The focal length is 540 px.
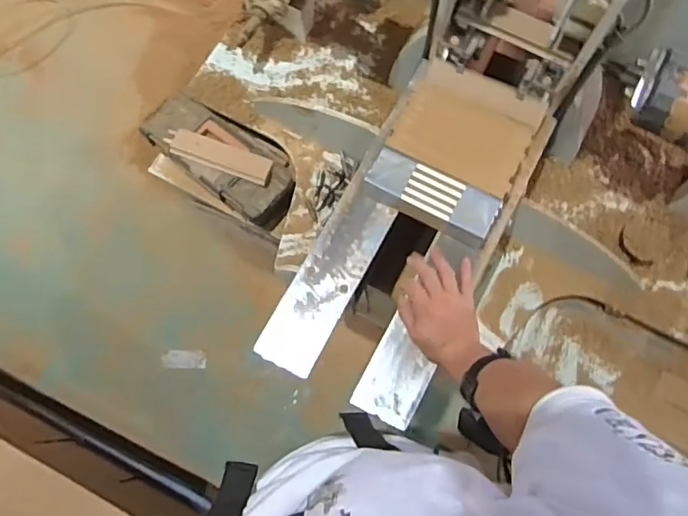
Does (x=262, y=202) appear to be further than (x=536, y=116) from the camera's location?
Yes

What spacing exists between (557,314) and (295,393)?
29.82 inches

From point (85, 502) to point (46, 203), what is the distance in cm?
89.5

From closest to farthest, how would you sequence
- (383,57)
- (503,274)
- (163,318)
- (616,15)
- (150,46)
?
(616,15) < (503,274) < (383,57) < (163,318) < (150,46)

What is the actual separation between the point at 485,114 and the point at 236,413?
1013 millimetres

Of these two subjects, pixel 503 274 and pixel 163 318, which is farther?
pixel 163 318

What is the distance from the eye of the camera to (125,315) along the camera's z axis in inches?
56.60

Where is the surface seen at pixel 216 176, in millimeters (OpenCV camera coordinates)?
(-213, -137, 918)

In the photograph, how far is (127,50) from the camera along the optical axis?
1654mm

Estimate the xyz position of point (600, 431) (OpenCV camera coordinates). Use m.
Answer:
(0.164, 0.111, 0.338)

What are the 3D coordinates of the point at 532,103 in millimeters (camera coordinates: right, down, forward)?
(265, -217, 745)

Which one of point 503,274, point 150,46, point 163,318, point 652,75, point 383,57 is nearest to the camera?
point 652,75

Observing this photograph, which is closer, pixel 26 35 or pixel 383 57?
pixel 383 57

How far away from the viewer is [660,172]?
0.916 m

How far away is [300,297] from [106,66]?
4.215 feet

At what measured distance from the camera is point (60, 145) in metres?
1.586

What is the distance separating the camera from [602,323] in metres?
0.901

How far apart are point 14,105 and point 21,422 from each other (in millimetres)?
963

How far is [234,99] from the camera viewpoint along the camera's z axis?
3.213 feet

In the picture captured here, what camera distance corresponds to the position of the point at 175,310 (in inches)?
56.91

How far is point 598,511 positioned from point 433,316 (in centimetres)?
41.7

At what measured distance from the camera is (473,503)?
0.288 m

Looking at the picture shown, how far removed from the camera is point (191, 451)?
136.6cm
